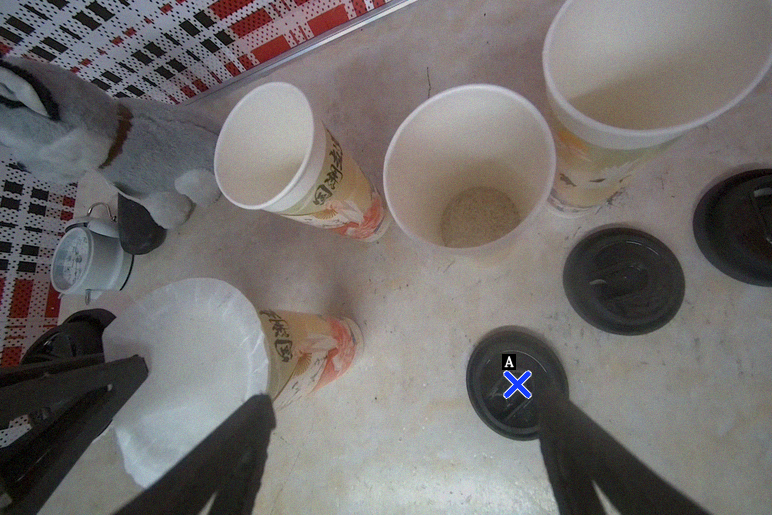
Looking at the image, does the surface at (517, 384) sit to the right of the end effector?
Yep

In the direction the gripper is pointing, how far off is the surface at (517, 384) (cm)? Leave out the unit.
12.4

